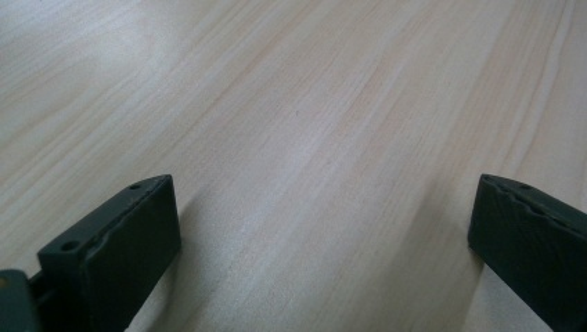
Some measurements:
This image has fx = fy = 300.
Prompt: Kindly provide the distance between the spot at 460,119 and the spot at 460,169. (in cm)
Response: About 2.3 centimetres.

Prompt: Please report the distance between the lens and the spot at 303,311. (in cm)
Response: About 8.8 centimetres.

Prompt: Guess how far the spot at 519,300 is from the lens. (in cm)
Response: About 8.9 centimetres.

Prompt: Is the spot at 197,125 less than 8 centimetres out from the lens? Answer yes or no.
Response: No.

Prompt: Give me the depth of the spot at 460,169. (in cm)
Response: About 10.9 centimetres.

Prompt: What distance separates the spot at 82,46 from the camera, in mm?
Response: About 136 millimetres.

